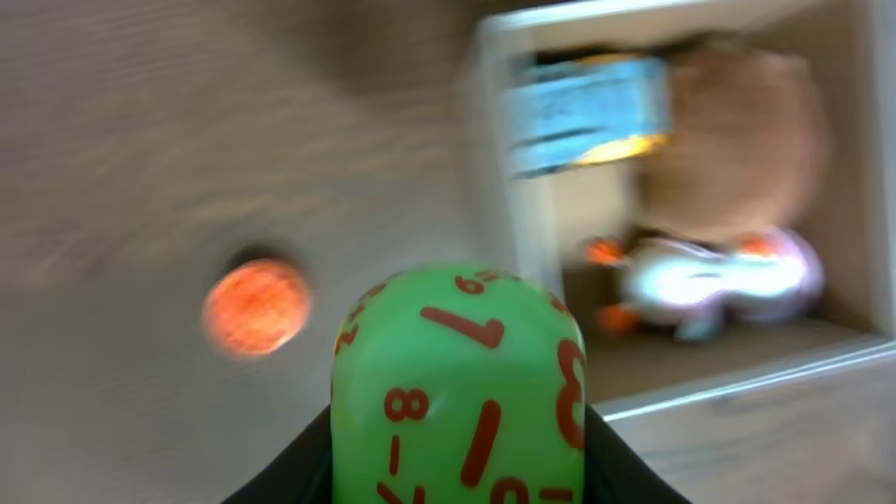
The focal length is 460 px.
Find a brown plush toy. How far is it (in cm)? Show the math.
Position in the image: (730, 179)
Opposite edges: (712, 244), (761, 51)
Apparent size = √((761 − 712)² + (244 − 51)²) = 199 px
True size ≈ 10.0 cm
Depth = focal length × true size ÷ apparent size = 460 × 10.0 ÷ 199 = 23.1 cm
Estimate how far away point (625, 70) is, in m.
0.22
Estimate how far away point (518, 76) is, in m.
0.22
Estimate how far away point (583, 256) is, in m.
0.31
